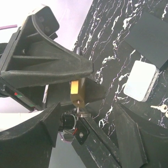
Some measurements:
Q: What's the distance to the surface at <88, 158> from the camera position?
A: About 543 millimeters.
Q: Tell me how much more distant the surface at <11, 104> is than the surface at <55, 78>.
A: About 683 millimeters.
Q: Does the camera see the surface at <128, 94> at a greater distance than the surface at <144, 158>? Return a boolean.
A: True
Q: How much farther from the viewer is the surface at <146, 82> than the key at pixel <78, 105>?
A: About 244 millimeters.
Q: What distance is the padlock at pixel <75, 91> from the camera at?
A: About 136 millimeters.
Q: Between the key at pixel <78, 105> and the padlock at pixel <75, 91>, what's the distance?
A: About 24 millimeters.
